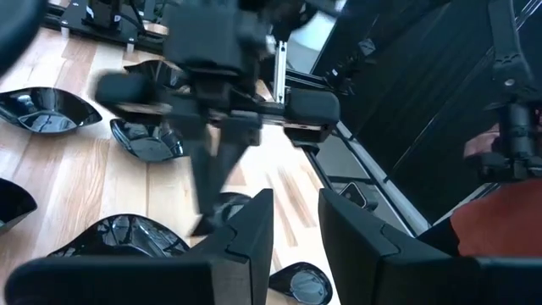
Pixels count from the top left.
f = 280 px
> When the glossy black teardrop plate at (x=149, y=141) is moved to the glossy black teardrop-shaped mini plate at (x=42, y=109), does it go right or left in the photo?
left
> Does 10 centimetres of forward motion undershoot the glossy black teardrop-shaped mini plate at (x=42, y=109), in terms of where the gripper's fingertips end up? (yes/no)
yes
